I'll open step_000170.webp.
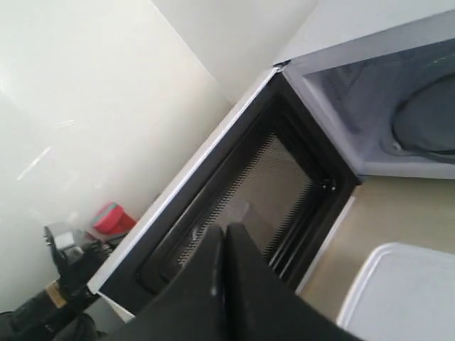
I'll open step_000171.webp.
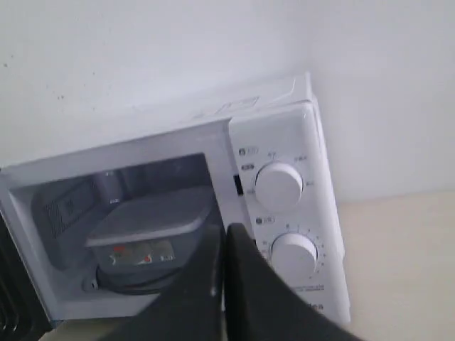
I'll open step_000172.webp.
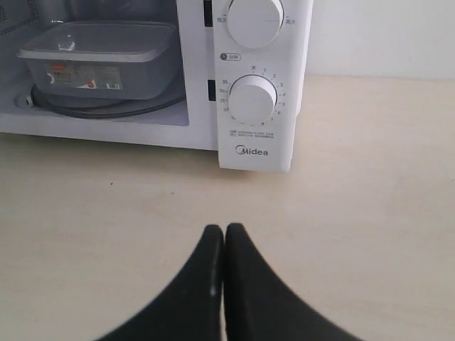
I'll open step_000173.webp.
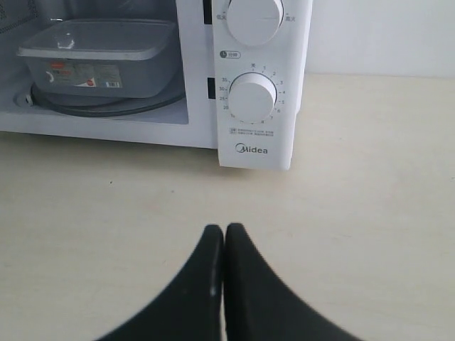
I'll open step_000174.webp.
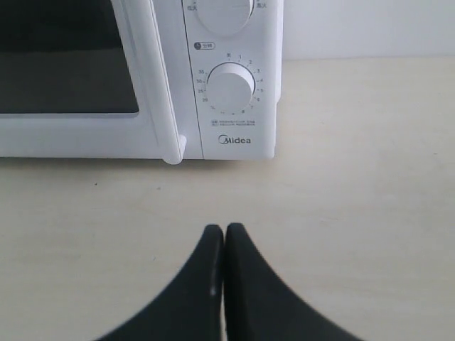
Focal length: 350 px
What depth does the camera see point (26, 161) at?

I'd estimate 17.5 inches.

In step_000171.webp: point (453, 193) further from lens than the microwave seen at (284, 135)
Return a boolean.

true

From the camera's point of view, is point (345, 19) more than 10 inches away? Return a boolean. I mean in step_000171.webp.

true

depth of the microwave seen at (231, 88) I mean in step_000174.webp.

12.3 inches from the camera.

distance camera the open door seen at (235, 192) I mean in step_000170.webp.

I'd say 17.5 inches.

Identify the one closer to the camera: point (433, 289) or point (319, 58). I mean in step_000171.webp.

The nearer one is point (433, 289).

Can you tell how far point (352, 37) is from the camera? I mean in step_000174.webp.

Point (352, 37) sits about 23.1 inches away.

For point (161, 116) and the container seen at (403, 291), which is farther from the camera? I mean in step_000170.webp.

Point (161, 116) is the more distant one.

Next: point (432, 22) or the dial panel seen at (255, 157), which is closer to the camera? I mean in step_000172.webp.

The dial panel seen at (255, 157) is in front.

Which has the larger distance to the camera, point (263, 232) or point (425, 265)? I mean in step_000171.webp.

Point (425, 265), by depth.

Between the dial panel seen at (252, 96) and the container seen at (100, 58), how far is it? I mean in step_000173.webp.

The distance is about 7.9 inches.

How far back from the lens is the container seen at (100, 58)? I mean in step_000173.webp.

Estimated at 16.0 inches.

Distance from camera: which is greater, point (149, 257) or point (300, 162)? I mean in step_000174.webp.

The farther one is point (300, 162).

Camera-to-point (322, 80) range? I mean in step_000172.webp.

It's about 24.0 inches away.

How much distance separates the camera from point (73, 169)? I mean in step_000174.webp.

Somewhere near 16.7 inches.

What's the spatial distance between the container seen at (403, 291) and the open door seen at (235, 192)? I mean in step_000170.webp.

About 8.3 inches, straight-line.

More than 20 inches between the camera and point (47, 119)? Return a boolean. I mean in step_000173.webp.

false

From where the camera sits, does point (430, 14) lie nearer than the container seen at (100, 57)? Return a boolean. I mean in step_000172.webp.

false

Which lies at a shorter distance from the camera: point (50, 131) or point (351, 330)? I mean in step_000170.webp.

Point (351, 330) sits closer.

